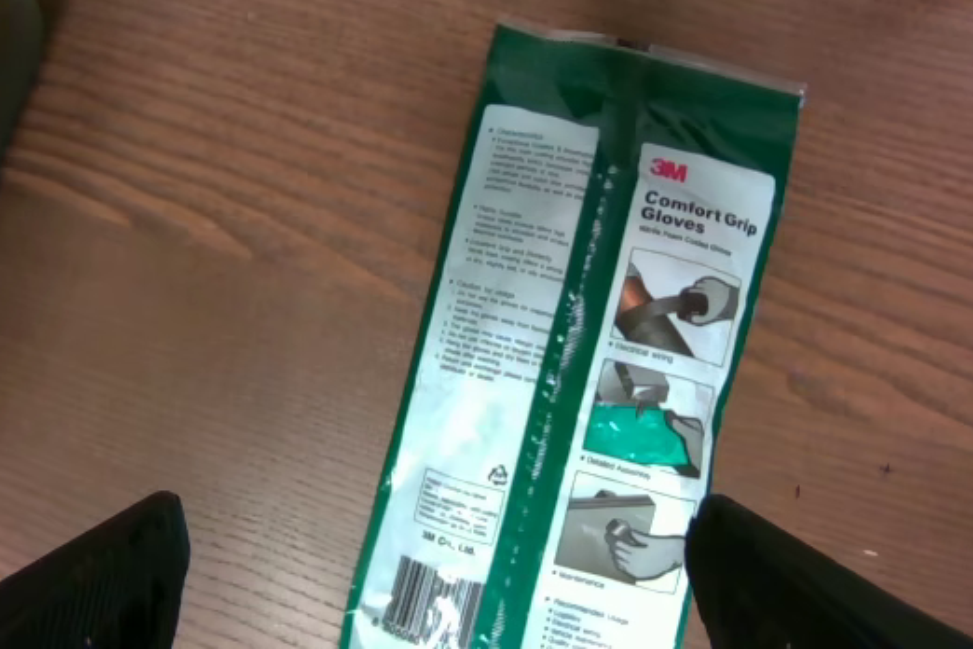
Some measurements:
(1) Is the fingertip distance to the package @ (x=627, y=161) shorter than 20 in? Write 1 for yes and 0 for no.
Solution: 1
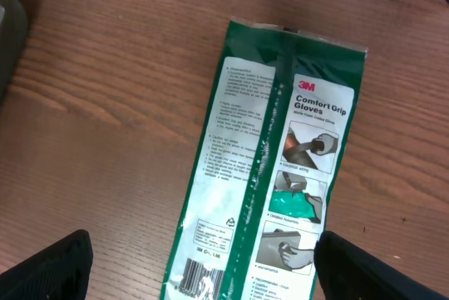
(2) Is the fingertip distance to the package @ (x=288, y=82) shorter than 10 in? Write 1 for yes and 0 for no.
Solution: 1
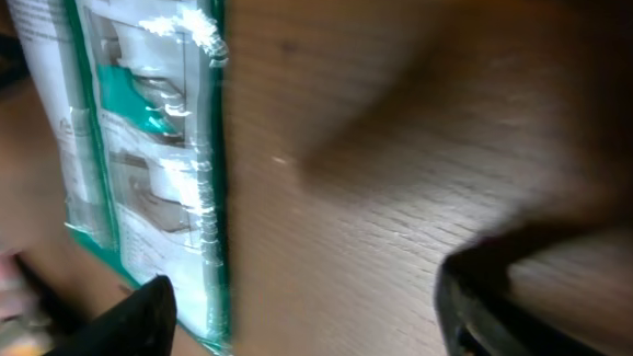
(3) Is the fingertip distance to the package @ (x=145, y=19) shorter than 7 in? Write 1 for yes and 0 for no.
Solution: 1
